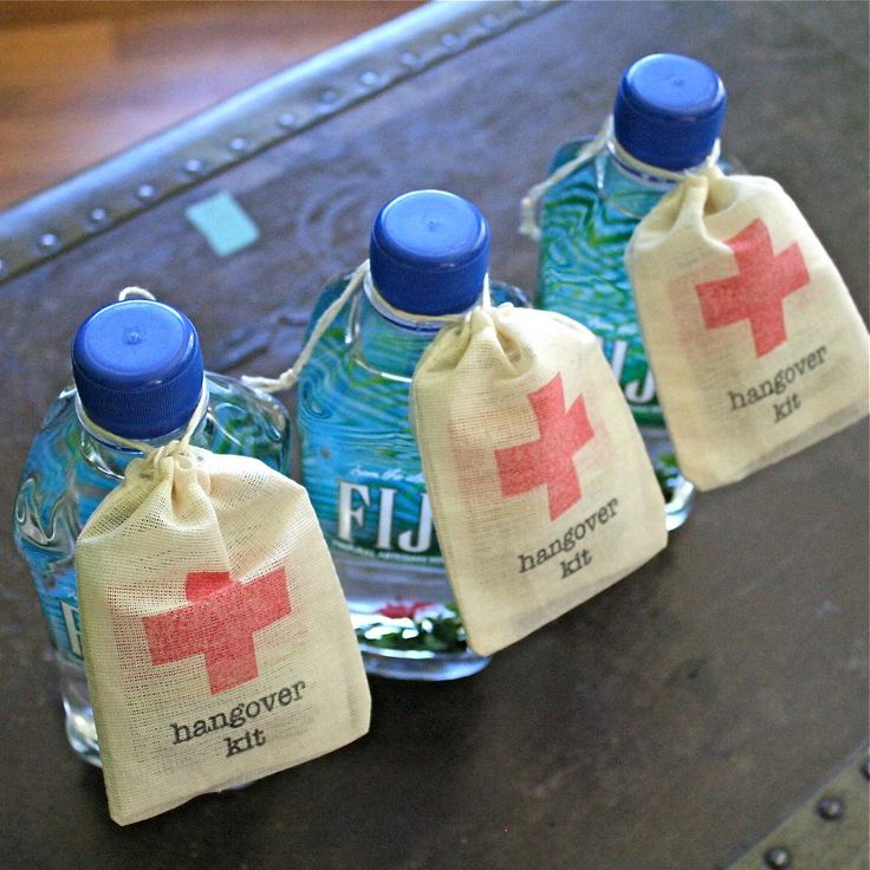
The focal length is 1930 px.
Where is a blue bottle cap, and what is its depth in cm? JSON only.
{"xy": [137, 368], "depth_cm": 42.2}
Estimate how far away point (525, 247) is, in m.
0.608
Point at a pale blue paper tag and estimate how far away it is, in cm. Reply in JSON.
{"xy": [224, 224], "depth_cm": 60.9}
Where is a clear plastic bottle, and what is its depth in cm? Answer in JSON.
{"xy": [383, 435], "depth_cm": 49.9}
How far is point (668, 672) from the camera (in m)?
0.534
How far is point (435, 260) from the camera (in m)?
0.443
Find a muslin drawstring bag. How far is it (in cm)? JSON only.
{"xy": [210, 630], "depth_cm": 44.2}
